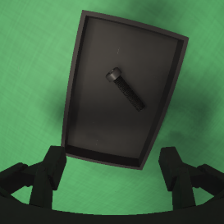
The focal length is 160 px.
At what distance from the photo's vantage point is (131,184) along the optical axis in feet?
0.62

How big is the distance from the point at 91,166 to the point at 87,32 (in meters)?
0.14

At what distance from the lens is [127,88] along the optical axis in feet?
0.41

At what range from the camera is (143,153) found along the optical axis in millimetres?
157

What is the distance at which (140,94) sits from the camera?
0.14 meters

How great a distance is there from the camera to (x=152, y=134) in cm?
14.3

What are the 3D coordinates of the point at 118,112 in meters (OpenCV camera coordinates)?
(0.006, 0.000, 0.145)

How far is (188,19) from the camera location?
0.11 meters

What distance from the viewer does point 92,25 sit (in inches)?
4.51

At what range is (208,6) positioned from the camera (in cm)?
10.4

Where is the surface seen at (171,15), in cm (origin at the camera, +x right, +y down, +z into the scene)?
(4.9, -7.6, 11.1)

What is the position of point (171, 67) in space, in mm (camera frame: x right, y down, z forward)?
(49, -35, 124)

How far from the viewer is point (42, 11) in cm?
11.2
